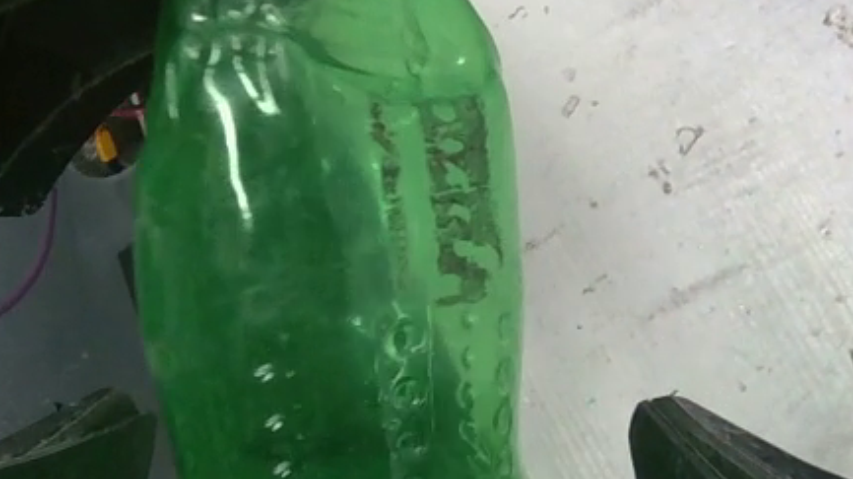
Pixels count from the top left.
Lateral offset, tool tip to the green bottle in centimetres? 0.7 cm left
